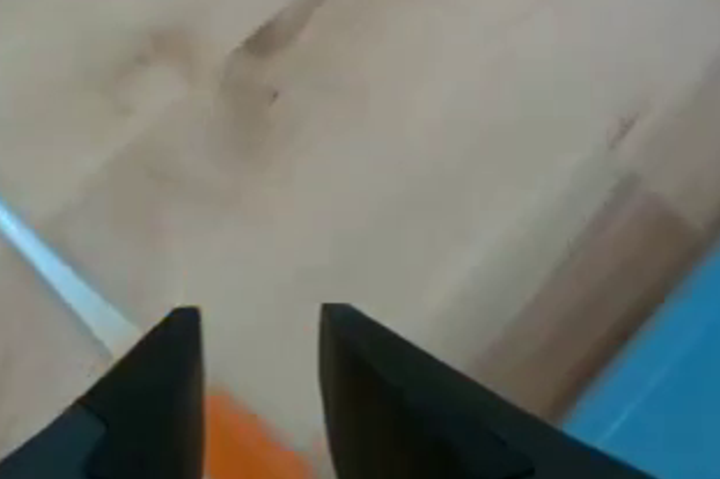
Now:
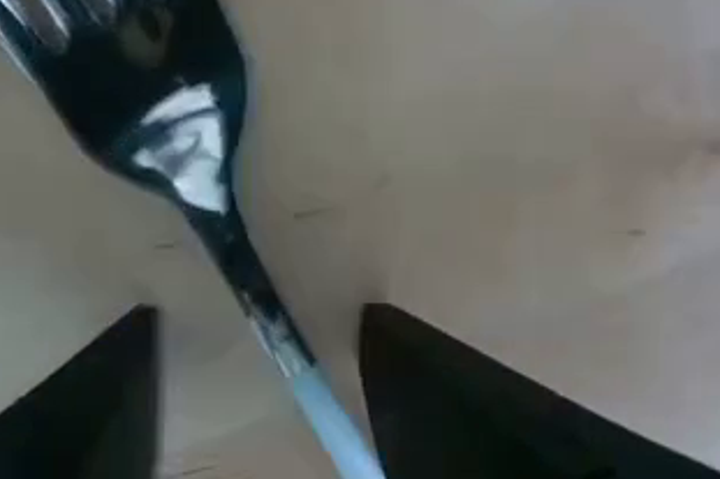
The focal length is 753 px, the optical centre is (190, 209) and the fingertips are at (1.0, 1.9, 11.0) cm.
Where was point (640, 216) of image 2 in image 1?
[121, 102]
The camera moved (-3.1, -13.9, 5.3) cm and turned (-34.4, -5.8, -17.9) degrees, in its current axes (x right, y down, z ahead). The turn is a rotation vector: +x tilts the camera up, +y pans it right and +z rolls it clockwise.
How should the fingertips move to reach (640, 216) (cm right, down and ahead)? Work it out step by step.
Same point in image 1: (121, 102)
Lens distortion: small
With the camera's turn undone = (121, 102) rotated by (34.4, 5.8, 17.9) degrees = (326, -481)
Parallax in y = -481 - 216 = -697 px
Pixels from centre = -481 - 209 = -690 px
Depth = (focal length * move down - pixels from centre * move ahead) / parallax = (753 * (-13.9) - (-690) * 5.3) / (-697) = (-10466.7 - (-3657)) / (-697) = -6809.7 / (-697) = 9.8 cm
Right of the camera = (x - centre x) * depth / focal length = (640 - 190) * 9.8 / 753 = 5.9 cm
Down from the camera = (y - centre y) * depth / focal length = (216 - 209) * 9.8 / 753 = 0.1 cm
From the fingertips = (right, down, depth) - fingertips = (5.9, 0.1, 9.8) - (1.0, 1.9, 11.0) = (4.9, -1.8, -1.2) cm
Between the fingers? no
